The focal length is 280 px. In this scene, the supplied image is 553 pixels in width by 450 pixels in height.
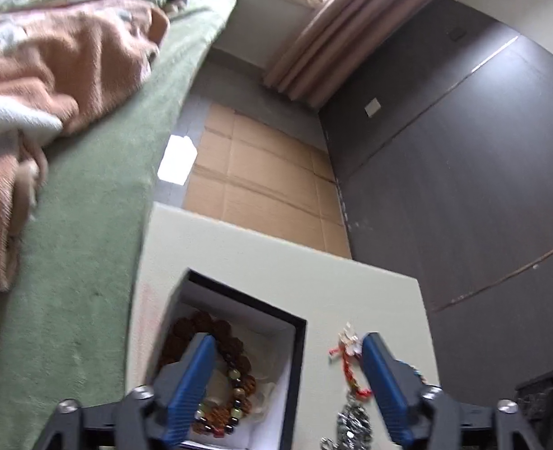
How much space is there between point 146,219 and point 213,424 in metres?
0.194

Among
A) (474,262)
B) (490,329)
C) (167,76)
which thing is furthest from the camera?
(474,262)

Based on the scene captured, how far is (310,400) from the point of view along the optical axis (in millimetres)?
232

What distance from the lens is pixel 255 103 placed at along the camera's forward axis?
4.543ft

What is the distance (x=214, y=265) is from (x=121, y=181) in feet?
0.431

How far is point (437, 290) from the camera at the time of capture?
28.68 inches

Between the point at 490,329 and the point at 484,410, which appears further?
the point at 490,329

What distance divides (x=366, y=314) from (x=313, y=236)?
71.6cm

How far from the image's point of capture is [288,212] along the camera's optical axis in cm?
104.6

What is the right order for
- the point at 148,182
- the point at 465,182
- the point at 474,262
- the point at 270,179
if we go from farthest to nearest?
the point at 270,179
the point at 465,182
the point at 474,262
the point at 148,182

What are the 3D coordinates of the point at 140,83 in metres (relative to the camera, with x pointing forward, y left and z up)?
(0.322, 0.189, 0.205)

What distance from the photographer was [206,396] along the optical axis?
0.175m

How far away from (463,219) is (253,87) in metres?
1.293

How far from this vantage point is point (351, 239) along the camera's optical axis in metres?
1.145

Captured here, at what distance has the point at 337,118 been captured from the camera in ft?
4.977

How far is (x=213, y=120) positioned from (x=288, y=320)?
109.0cm

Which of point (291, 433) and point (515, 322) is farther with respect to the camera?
point (515, 322)

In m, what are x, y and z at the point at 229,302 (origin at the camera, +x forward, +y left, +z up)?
(0.201, 0.036, -0.058)

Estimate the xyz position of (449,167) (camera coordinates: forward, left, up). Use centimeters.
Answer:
(81.0, -58.5, 21.7)

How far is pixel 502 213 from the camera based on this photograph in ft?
1.976

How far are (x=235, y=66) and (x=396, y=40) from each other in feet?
3.057

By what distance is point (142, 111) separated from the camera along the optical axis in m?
0.321

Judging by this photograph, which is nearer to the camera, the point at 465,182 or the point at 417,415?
the point at 417,415
